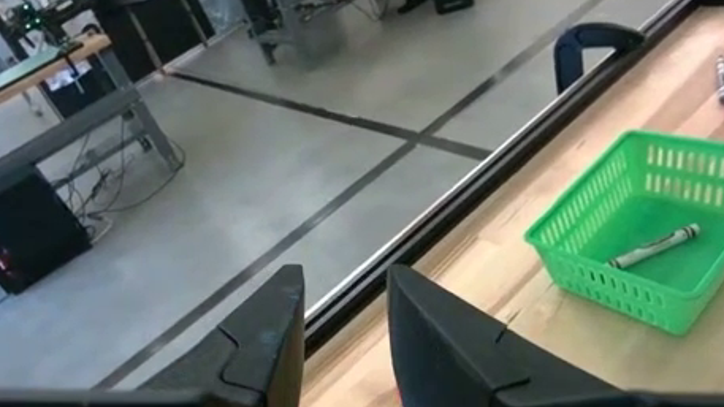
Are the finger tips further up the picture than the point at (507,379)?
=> yes
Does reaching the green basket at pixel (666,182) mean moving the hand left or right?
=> right
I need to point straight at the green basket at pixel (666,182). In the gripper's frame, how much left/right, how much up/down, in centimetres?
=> right by 28.1 centimetres, down by 7.0 centimetres
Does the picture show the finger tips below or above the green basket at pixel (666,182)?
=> below
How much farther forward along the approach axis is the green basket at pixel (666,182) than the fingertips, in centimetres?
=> 29.6 centimetres
